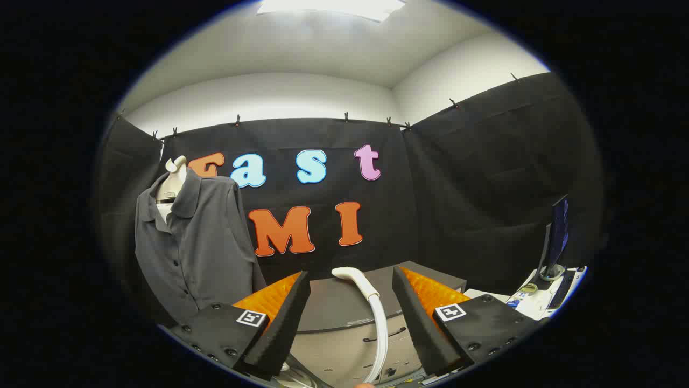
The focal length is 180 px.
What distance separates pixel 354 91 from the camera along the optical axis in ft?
5.21

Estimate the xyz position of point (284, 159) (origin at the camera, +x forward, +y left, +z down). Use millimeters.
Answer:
(1089, 430, -319)

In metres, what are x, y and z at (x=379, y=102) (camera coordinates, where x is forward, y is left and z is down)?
(1.675, -0.346, -1.271)

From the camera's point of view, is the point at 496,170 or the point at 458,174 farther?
the point at 458,174

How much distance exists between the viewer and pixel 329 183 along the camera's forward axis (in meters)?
1.19

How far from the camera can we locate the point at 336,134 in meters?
1.25

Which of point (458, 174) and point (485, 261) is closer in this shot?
point (485, 261)

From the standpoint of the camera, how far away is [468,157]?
933mm

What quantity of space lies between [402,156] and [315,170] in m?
0.76

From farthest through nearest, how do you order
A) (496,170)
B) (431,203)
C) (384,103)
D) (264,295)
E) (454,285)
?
(384,103) → (431,203) → (496,170) → (454,285) → (264,295)

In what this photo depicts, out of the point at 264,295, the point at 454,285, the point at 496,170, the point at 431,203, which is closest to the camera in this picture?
the point at 264,295

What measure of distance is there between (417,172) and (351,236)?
779 mm

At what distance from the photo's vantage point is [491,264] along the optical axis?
2.494ft

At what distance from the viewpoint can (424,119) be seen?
1225 mm

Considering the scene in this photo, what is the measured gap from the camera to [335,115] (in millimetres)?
1442

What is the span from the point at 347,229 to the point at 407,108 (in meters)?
1.57

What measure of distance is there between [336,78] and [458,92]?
133.3 centimetres

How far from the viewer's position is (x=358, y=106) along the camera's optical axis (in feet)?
5.11

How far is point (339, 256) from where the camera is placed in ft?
3.83

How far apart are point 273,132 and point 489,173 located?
1.46m

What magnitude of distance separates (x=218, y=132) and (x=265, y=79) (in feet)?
3.14

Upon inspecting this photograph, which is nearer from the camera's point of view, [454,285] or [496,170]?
[454,285]

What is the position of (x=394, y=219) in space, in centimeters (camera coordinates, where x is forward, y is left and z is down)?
(132.6, -35.4, 16.5)
